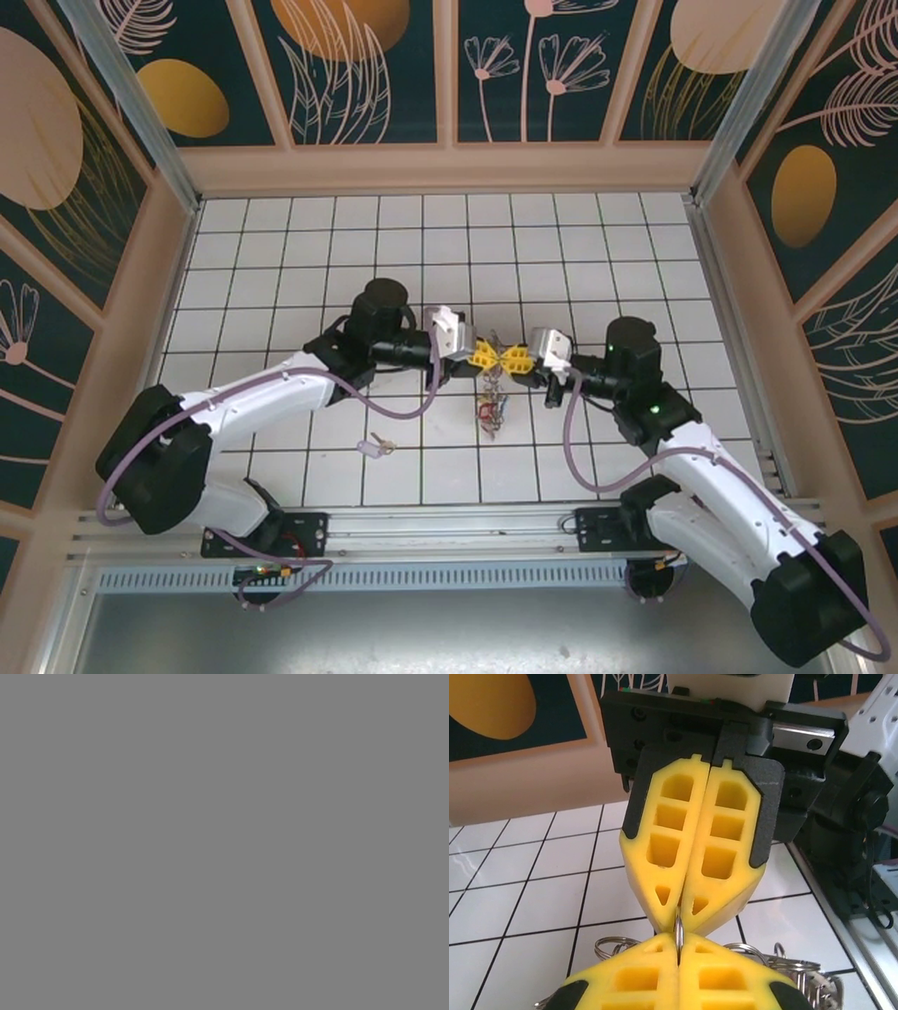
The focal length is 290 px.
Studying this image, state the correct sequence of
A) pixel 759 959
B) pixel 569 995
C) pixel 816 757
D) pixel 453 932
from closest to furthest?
pixel 569 995 < pixel 816 757 < pixel 759 959 < pixel 453 932

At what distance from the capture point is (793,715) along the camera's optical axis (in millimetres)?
117

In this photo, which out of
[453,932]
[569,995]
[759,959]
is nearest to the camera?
[569,995]

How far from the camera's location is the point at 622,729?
0.126m

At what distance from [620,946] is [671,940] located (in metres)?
0.264

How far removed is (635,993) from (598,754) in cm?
61.5

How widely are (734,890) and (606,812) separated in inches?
20.07

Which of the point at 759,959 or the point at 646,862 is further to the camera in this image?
the point at 759,959

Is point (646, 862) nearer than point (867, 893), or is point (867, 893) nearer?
point (646, 862)

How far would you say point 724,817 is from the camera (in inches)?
3.97

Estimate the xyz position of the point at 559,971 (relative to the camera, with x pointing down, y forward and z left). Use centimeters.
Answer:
(14.7, 33.0, 13.0)

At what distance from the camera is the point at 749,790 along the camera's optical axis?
0.102m

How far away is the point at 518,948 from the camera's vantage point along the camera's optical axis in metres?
0.361

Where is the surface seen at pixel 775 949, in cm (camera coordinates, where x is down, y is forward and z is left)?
(11.5, 31.2, -11.0)

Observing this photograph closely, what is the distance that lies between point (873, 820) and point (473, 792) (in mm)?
752

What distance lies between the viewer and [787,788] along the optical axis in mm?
137

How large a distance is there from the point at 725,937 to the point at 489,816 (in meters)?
0.635

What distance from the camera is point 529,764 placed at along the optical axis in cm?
62.2

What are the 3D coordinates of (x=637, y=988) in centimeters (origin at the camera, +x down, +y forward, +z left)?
(3.8, 7.4, 0.9)

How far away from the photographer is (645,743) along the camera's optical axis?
0.131 metres

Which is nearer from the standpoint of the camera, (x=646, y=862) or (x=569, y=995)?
(x=569, y=995)

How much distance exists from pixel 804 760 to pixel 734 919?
0.837 feet

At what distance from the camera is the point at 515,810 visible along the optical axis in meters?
0.683
